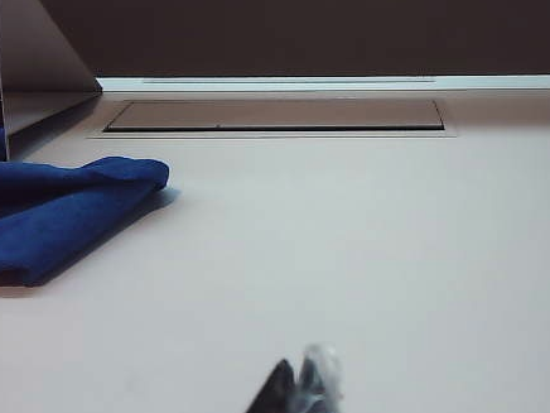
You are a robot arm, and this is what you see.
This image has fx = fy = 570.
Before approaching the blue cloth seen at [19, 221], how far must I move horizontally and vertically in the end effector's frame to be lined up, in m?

left by 0.236, then down by 0.180

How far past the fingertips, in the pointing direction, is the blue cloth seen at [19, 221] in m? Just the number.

0.258

